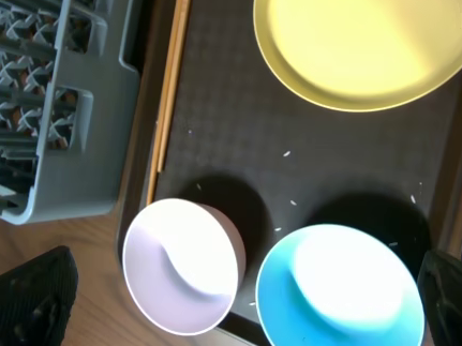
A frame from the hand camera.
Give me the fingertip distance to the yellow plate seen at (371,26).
261 mm
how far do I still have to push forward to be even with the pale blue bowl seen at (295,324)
131 mm
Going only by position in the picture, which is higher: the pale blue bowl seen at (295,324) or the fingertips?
the fingertips
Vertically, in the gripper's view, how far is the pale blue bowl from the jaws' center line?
down: 179 mm
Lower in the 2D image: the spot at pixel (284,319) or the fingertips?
the spot at pixel (284,319)
